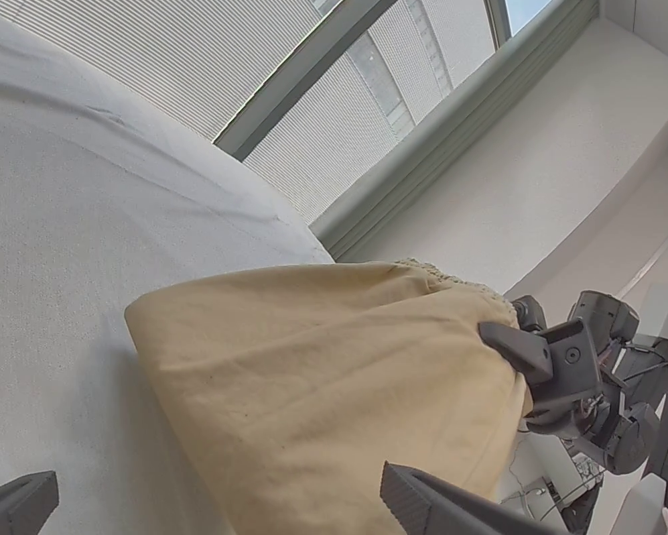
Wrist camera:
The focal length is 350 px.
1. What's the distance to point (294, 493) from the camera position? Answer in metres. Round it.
0.11
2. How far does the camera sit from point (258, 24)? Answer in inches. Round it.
46
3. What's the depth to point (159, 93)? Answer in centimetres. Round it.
110
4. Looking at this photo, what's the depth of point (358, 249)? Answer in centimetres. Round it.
223
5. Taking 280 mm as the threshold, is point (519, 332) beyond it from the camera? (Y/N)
N.
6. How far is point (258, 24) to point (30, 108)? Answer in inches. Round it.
43
